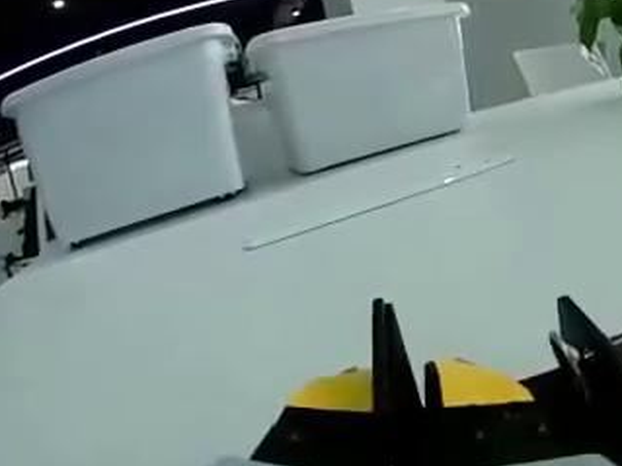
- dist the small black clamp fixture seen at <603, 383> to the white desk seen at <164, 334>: 24 centimeters
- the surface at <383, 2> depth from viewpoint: 247 centimeters
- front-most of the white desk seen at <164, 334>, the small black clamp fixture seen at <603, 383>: The small black clamp fixture
